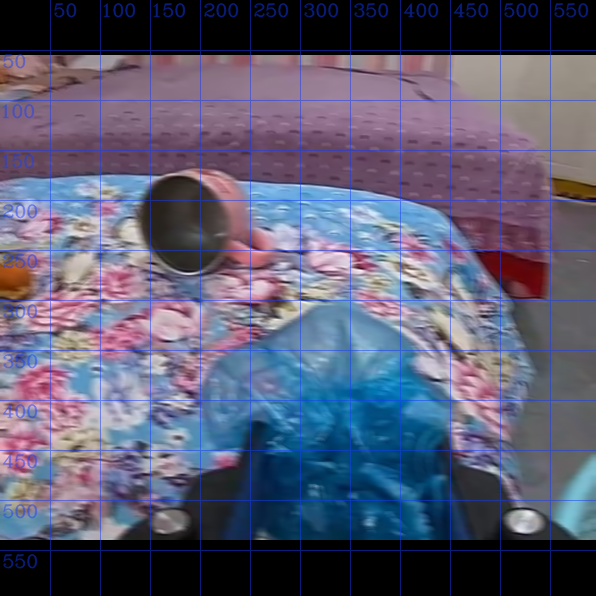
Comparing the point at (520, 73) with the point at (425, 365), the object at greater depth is the point at (520, 73).
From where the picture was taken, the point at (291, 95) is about one thousand two hundred eighty-one millimetres away.
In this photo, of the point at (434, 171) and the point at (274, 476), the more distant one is the point at (434, 171).
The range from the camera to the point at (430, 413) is one hundred five millimetres.
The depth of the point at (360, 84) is one thousand six hundred sixty-three millimetres.
